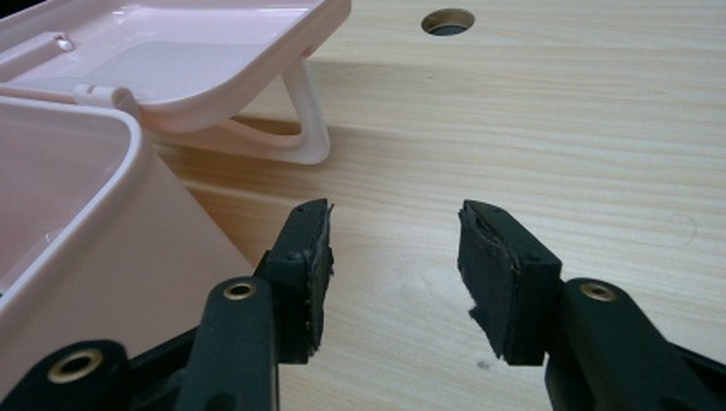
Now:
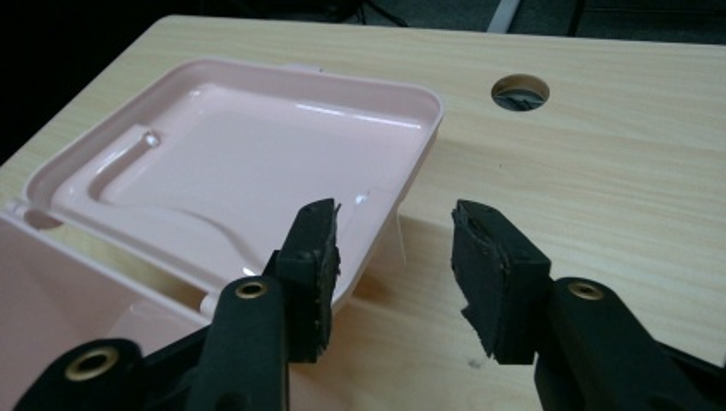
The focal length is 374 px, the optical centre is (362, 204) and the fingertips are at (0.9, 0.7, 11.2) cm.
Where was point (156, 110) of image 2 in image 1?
[72, 22]
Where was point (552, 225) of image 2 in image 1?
[478, 117]
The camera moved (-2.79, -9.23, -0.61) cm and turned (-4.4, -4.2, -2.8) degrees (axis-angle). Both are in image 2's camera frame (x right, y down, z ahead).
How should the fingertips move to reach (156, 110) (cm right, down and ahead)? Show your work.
Same point in image 1: (72, 22)
Lens distortion: small
With the camera's turn undone = (72, 22) rotated by (4.4, 4.2, 2.8) degrees = (112, -18)
Disparity in y = -18 - 110 = -128 px
Pixels from centre = -18 - 204 = -222 px
Depth = (focal length × move down - pixels from centre × move ahead) / disparity = (374 × (-9.23) - (-222) × (-0.61)) / (-128) = (-3452.02 - 135.42) / (-128) = -3587.44 / (-128) = 28.0 cm
Right of the camera ≈ -15.6 cm
Down from the camera ≈ -7.1 cm
Offset = (right, down, depth) - fingertips = (-15.6, -7.1, 28.0) - (0.9, 0.7, 11.2) = (-16.5, -7.8, 16.8) cm
Between the fingers? no
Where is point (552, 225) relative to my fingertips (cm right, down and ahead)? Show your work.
Same point in image 1: (478, 117)
Lens distortion: small
With the camera's turn undone = (478, 117) rotated by (4.4, 4.2, 2.8) degrees = (517, 90)
Disparity in y = 90 - 225 = -135 px
Pixels from centre = 90 - 204 = -114 px
Depth = (focal length × move down - pixels from centre × move ahead) / disparity = (374 × (-9.23) - (-114) × (-0.61)) / (-135) = (-3452.02 - 69.54) / (-135) = -3521.56 / (-135) = 26.1 cm
Right of the camera ≈ 13.4 cm
Down from the camera ≈ 1.4 cm
Offset = (right, down, depth) - fingertips = (13.4, 1.4, 26.1) - (0.9, 0.7, 11.2) = (12.5, 0.7, 14.9) cm
Between the fingers? no
